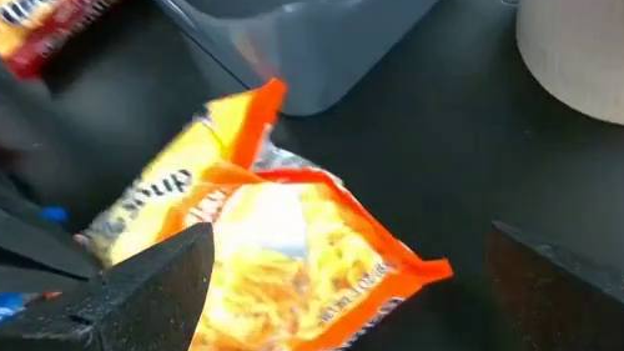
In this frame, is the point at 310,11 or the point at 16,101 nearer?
the point at 310,11

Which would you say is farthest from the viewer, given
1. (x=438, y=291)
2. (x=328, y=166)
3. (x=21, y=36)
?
(x=21, y=36)

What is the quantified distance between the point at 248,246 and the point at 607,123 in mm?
154

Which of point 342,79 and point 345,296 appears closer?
point 345,296

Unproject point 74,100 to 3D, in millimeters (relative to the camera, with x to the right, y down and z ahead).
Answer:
(-130, -41, 223)

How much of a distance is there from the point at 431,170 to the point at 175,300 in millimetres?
123

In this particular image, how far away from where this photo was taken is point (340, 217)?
0.140m

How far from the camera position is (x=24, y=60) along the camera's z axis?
22.0 cm

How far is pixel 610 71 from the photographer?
13.3 centimetres

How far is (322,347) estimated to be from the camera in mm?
140

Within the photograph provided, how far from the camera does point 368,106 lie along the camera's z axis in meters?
0.188

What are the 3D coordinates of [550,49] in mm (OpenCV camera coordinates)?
(90, -47, 149)

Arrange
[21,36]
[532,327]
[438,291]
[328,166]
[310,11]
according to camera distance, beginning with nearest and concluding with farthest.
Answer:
[532,327], [310,11], [438,291], [328,166], [21,36]

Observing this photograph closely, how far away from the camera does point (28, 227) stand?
6.25 inches

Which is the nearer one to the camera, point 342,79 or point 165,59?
point 342,79

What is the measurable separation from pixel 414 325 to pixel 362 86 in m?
0.107

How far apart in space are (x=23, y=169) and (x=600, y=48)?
0.865 ft

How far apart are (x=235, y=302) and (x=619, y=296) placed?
111mm

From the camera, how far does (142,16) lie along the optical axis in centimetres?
23.3

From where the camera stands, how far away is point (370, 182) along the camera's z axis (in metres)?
0.177

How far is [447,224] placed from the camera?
0.543 ft

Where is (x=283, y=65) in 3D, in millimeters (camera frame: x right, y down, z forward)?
(-10, -38, 140)

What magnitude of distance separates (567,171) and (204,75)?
17.5 cm
